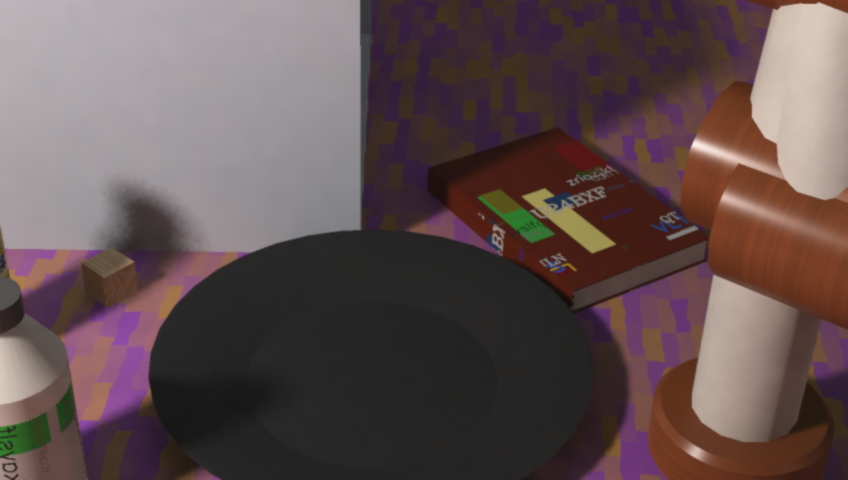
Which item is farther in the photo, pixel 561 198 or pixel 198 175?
pixel 561 198

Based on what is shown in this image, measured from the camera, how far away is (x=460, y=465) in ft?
2.483

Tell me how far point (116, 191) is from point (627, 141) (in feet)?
1.320

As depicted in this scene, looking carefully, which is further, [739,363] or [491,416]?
[491,416]

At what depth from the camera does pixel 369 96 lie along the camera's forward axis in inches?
44.08

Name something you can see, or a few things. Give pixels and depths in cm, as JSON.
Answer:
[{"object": "plate", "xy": [371, 363], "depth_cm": 83.5}]

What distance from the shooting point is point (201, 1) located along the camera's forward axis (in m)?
0.828

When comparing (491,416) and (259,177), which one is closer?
(491,416)

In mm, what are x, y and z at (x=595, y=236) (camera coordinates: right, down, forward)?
(117, -2, 926)

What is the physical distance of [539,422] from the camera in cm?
77.9

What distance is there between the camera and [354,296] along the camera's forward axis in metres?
0.888

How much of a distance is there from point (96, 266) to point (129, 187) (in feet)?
0.199

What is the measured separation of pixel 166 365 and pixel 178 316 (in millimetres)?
45

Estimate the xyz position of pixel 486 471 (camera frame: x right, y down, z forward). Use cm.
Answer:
(3.4, 12.7, 74.5)

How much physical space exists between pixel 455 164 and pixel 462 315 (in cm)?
16.2

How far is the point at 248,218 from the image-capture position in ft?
3.016

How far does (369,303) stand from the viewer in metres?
0.885

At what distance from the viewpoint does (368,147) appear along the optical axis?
1.053 metres
